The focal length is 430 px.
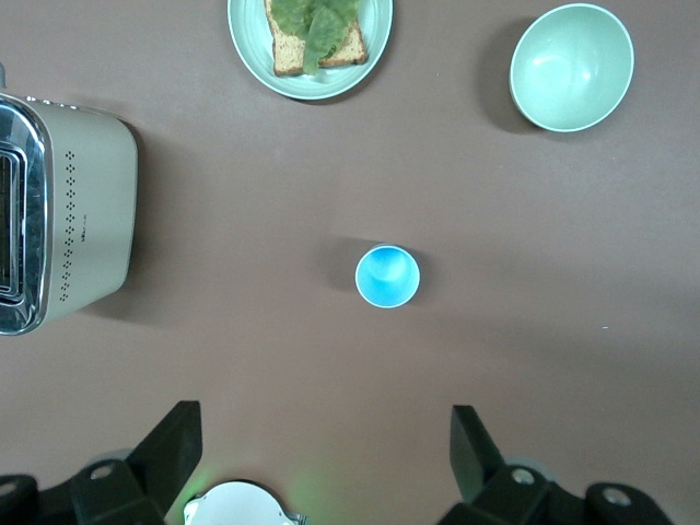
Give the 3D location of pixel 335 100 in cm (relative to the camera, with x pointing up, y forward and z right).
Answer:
(21.7, 54.8, -2.4)

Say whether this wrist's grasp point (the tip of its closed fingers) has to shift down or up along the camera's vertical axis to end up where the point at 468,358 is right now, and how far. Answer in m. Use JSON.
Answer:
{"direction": "down", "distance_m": 0.071}

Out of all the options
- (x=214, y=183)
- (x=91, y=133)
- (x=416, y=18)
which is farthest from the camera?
(x=214, y=183)

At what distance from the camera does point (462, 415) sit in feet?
0.460

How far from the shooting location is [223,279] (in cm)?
61.2

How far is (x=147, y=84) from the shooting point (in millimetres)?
556

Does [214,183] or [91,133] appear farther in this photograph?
[214,183]

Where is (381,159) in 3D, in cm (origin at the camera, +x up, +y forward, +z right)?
(14.3, 56.2, 3.7)

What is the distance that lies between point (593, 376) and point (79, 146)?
2.382 feet

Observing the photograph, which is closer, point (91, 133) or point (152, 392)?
point (91, 133)

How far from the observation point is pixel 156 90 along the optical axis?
55.6 cm

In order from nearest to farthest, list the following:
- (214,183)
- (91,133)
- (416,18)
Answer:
1. (91,133)
2. (416,18)
3. (214,183)

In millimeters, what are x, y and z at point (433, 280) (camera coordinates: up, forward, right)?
(-19, 596, 113)

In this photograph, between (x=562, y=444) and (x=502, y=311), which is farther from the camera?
(x=562, y=444)

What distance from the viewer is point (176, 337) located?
638 mm

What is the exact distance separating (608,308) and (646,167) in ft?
0.637

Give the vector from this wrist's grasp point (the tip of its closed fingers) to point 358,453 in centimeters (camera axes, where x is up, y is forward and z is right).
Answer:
(-23.1, 50.2, 1.8)

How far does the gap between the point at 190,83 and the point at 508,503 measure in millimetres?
597

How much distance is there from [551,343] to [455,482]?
270mm

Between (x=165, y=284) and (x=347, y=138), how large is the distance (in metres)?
0.336

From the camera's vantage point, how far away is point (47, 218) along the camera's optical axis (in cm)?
42.6

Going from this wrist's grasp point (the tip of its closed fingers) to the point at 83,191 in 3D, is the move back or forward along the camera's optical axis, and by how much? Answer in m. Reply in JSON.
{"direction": "forward", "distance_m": 0.301}

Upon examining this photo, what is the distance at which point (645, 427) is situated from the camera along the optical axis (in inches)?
24.74

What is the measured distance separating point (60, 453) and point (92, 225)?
44.9 cm

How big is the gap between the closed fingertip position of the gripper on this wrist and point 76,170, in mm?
436

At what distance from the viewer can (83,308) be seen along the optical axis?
0.635 metres

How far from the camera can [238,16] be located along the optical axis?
518mm
